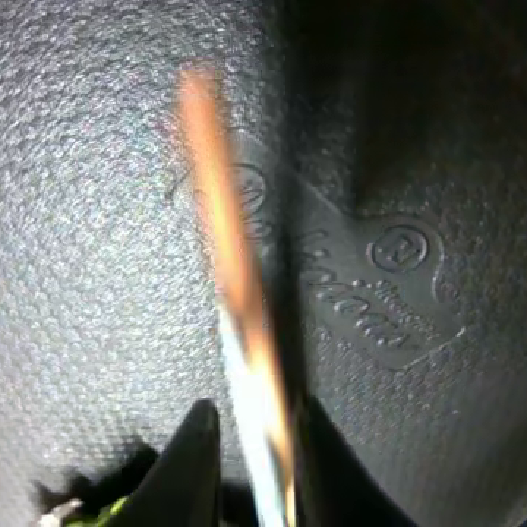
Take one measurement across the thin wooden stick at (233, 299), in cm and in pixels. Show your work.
Actual size ≈ 1.3 cm
Opposite edges: (216, 303), (262, 293)
Apparent size = sqrt((262 - 216)^2 + (303 - 293)^2) = 47 px
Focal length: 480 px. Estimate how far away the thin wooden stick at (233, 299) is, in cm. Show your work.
Depth = focal length * actual size / apparent size = 480 * 1.3 / 47 = 13.3 cm
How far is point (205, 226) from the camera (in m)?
0.113
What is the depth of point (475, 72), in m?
0.091
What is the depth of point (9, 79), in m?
0.096
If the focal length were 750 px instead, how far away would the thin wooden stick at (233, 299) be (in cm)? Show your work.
Depth = focal length * actual size / apparent size = 750 * 1.3 / 47 = 20.7 cm
